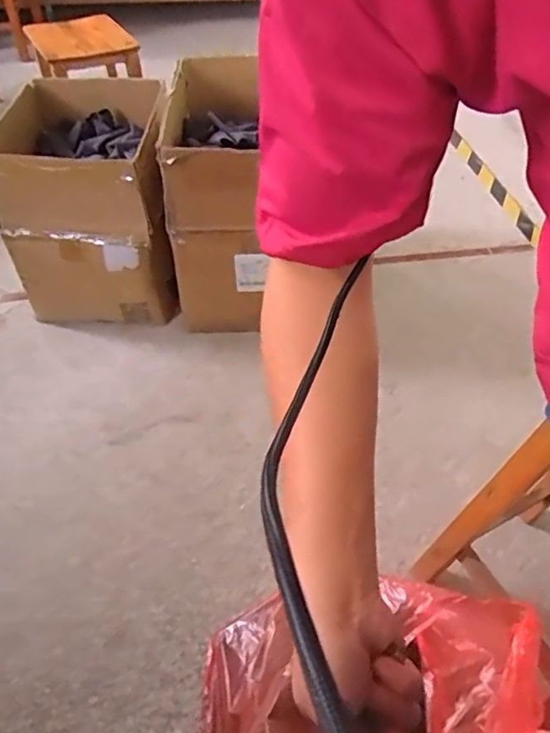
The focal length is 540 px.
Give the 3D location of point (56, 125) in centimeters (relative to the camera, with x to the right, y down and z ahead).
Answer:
(-52.3, -57.9, 126.5)

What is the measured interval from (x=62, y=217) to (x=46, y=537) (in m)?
0.63

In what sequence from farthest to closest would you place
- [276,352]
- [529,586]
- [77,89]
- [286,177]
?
[77,89]
[529,586]
[276,352]
[286,177]

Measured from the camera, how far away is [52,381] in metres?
1.24

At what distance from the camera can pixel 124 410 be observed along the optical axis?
46.65 inches

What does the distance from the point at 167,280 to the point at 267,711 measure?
2.968ft

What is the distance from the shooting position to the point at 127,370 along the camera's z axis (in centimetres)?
126.3

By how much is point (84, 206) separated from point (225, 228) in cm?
29.4

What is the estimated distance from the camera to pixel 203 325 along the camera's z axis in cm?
130.1

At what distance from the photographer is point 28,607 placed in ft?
2.97

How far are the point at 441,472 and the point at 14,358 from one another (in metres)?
1.00

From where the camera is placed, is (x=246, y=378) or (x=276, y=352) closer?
(x=276, y=352)

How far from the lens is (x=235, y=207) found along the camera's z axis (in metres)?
1.12

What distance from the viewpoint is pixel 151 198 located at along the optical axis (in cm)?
111.5

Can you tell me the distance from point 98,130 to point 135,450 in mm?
798

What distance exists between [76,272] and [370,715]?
1.16 metres

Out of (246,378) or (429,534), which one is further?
(246,378)

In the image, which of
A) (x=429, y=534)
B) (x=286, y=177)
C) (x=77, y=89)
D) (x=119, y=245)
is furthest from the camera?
(x=77, y=89)

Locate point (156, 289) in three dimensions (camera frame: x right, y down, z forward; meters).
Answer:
(-0.280, -0.182, 1.258)

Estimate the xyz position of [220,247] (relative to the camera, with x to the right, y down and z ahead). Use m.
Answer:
(-0.119, -0.259, 1.157)

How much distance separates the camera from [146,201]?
3.621 feet

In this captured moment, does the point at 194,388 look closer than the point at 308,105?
No

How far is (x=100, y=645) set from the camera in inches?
34.41
